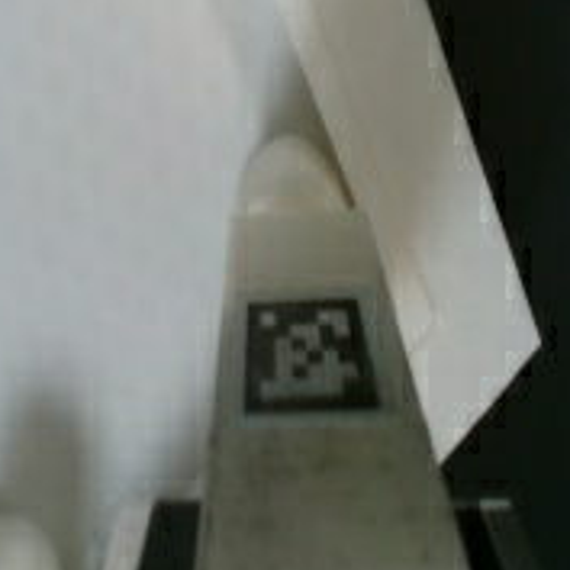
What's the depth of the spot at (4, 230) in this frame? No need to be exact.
Approximately 0.14 meters

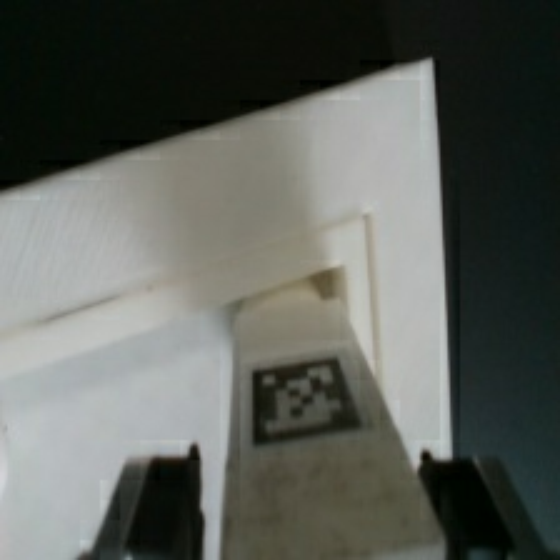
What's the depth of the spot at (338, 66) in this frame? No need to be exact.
Approximately 0.13 meters

